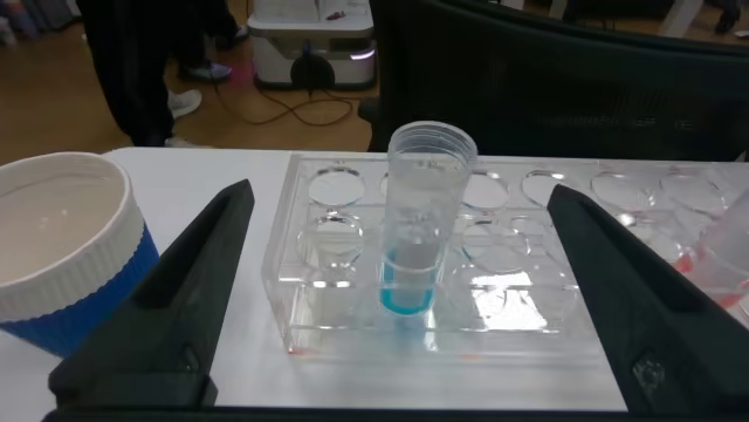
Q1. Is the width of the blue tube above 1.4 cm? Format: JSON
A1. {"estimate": true}

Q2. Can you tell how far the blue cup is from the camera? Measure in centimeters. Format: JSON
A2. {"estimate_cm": 12.9}

